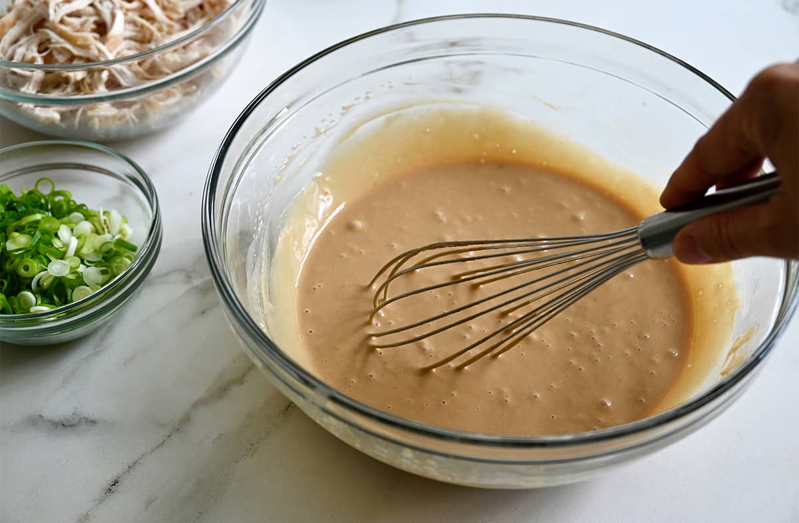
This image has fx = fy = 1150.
Q1. Quick one: depth of the whisk handle (centimetres)? Tell me briefly.
A1. Around 42.9 centimetres.

